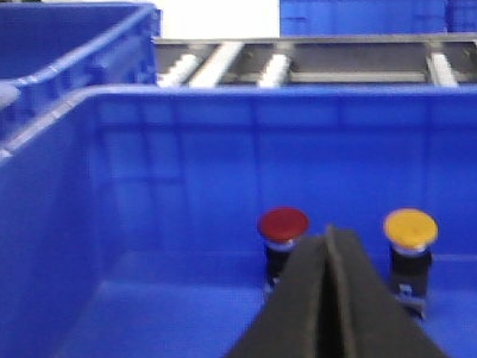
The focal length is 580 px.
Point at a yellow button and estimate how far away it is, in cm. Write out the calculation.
Pixel: (409, 228)
Edge pixels: (384, 228), (437, 228)
Span in the image = 437 − 384 = 53 px
Actual span ≈ 3.8 cm
Distance = focal length × actual span / span in the image = 580 × 3.8 / 53 = 41.6 cm
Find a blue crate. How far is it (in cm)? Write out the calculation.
Pixel: (333, 8)
Edge pixels: (280, 10), (445, 8)
Span in the image = √((445 − 280)² + (10 − 8)²) = 165 px
Actual span ≈ 42.8 cm
Distance = focal length × actual span / span in the image = 580 × 42.8 / 165 = 150.4 cm
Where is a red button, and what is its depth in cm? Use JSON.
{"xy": [286, 223], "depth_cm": 44.6}
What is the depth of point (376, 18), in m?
1.523
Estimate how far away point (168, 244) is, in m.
0.526
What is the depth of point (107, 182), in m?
0.494
